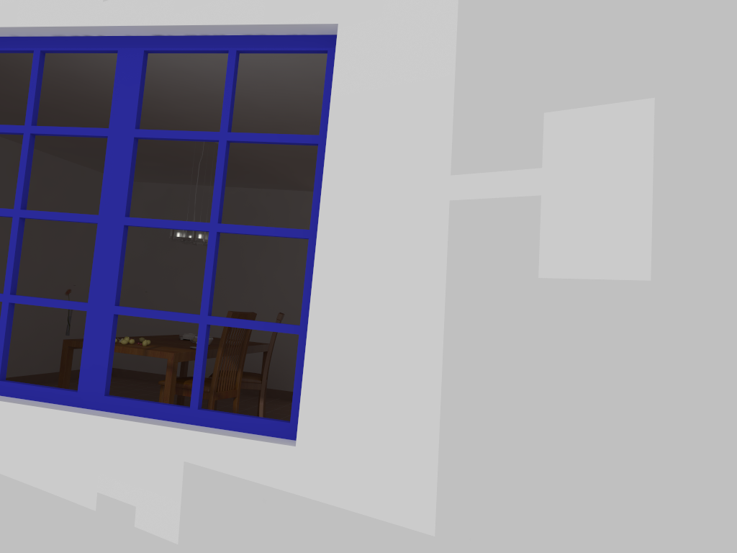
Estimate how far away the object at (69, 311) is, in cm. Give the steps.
Edge pixels: (68, 288), (69, 335)
True size ≈ 36.4 cm
Size in the image = √((69 − 68)² + (335 − 288)²) = 47 px
Focal length ≈ 640 px
Depth = focal length × true size / size in the image = 640 × 36.4 / 47 = 495.7 cm
